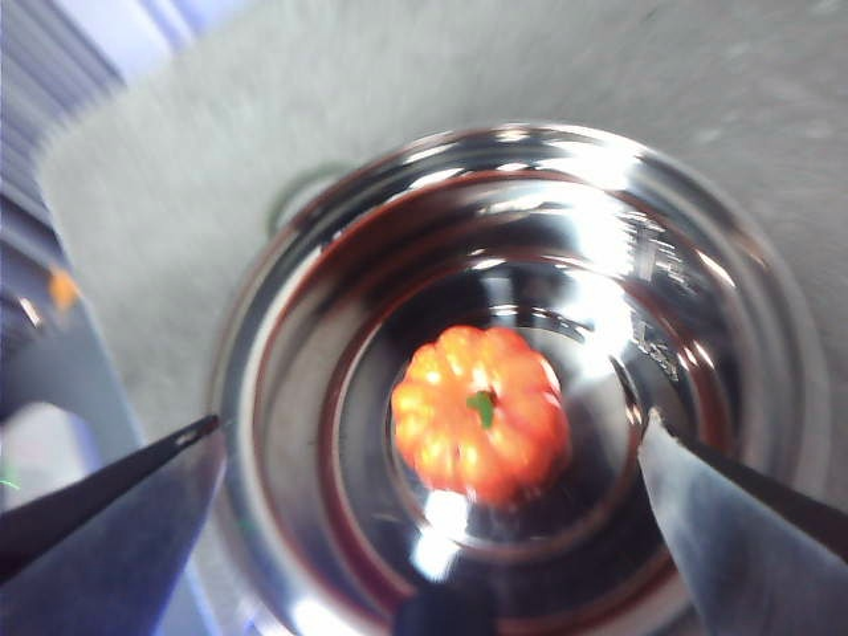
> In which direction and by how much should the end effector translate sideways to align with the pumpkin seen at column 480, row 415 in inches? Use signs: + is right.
0.8
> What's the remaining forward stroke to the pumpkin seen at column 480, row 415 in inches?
3.9
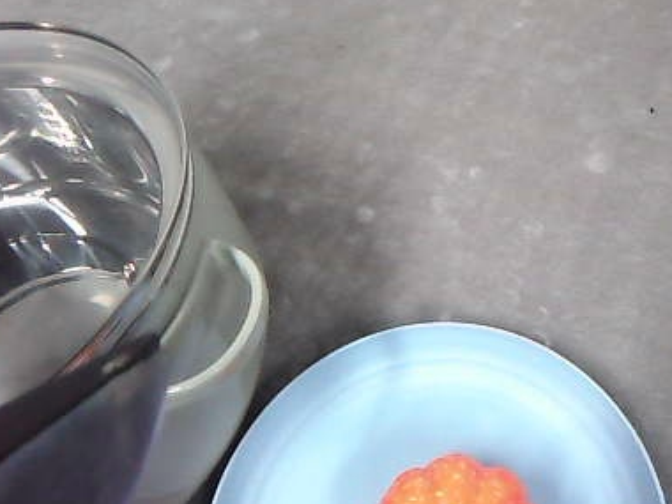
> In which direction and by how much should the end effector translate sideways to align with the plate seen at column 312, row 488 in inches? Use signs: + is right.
-2.5
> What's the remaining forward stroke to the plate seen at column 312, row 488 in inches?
7.4
